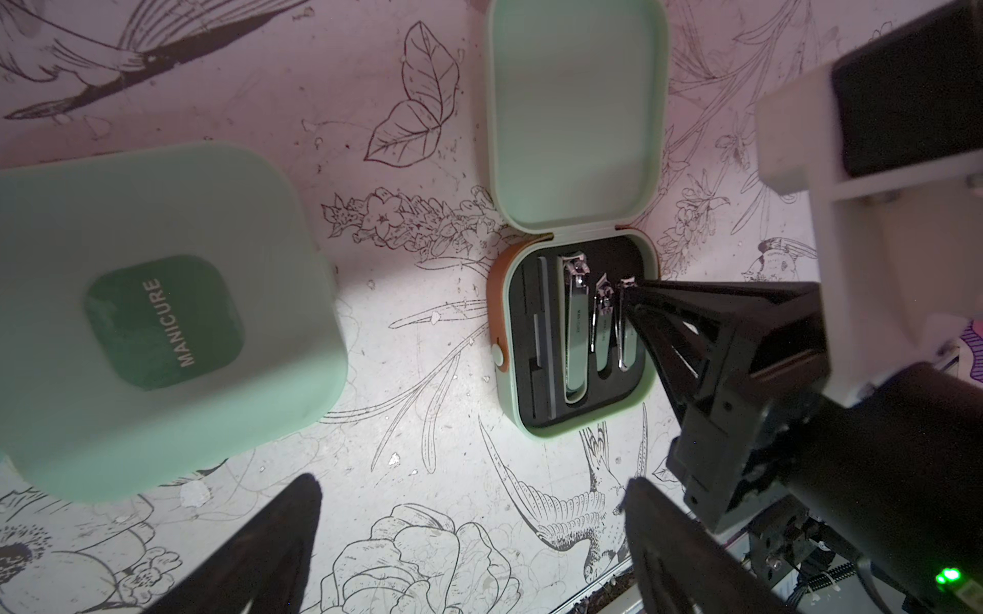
**Is the part of the closed case seen at (158, 318) lost if only the right half of the frame is kept?**
yes

**Moving the closed case seen at (158, 318) away from the photo's centre by pulling: which side is the puller on, right or left?**
left

